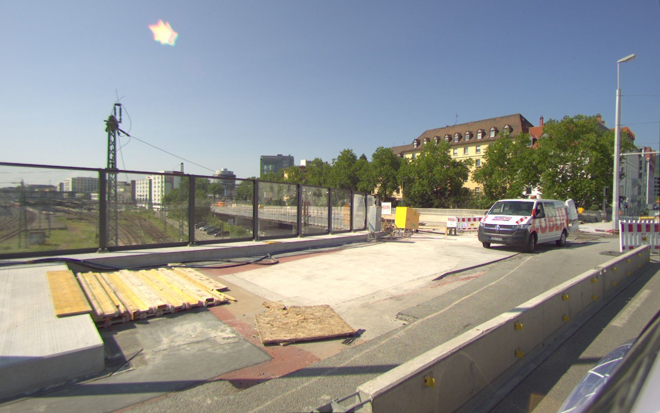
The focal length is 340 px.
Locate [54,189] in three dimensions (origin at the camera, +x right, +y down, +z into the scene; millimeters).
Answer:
(-5693, -262, 7177)

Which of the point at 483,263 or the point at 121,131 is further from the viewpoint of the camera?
the point at 121,131

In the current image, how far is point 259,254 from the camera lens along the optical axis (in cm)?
950

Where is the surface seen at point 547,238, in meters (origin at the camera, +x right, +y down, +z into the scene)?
(8.63, 1.35, 13.26)

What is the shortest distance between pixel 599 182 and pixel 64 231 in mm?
65174

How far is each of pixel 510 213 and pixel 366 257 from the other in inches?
264

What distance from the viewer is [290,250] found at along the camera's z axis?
33.9 ft

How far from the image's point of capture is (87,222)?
7613 mm

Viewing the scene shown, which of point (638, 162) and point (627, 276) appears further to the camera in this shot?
point (638, 162)

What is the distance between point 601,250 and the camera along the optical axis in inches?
480

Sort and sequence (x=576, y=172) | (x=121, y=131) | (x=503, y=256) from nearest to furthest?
(x=503, y=256), (x=121, y=131), (x=576, y=172)

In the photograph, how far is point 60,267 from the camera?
6.10 metres

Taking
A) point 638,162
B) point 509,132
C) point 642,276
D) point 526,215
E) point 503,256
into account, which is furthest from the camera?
point 638,162

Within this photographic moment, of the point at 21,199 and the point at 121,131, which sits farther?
the point at 121,131

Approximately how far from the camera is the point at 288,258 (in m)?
9.10

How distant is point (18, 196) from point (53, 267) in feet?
6.43

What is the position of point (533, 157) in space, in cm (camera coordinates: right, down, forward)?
(3468, -722, 5694)

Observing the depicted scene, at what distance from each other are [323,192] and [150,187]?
6329cm

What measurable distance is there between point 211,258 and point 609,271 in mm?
8085

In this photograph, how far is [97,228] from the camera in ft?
25.0

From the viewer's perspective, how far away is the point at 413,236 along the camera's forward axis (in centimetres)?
1783

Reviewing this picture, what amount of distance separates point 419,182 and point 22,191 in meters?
73.7

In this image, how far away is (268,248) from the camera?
32.7 ft
